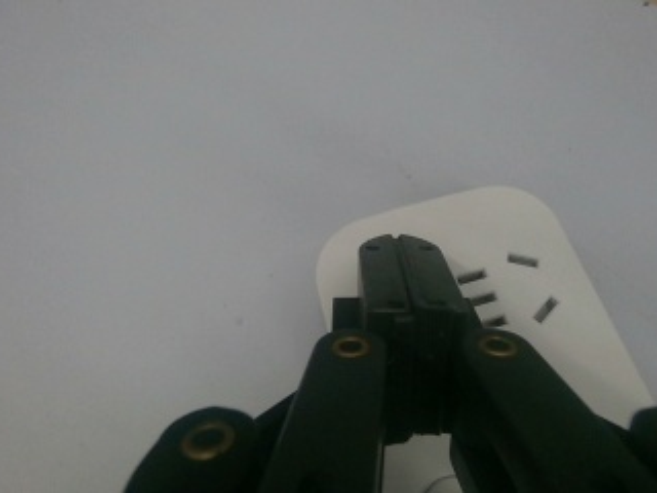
[INFO] the point at (48, 387) depth from viewpoint: 5.5 in
[INFO] distance from camera to the power strip near (569, 298): 4.2 in
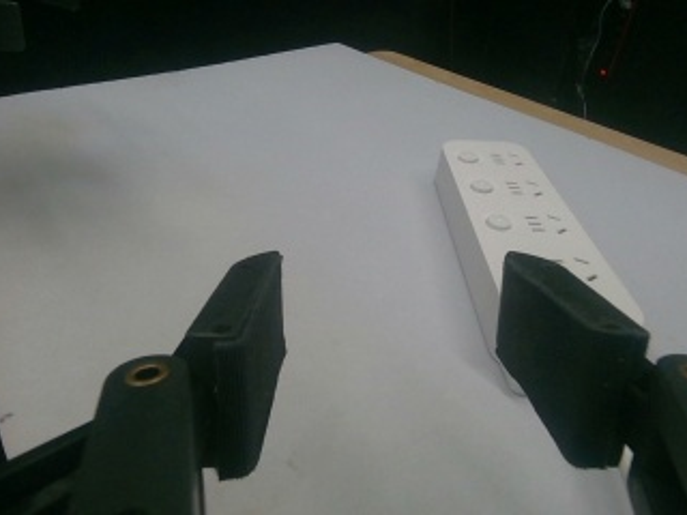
[INFO] the strip near (514, 215) depth from viewpoint: 11.0 in
[INFO] distance from camera to the point at (439, 82): 24.2 in
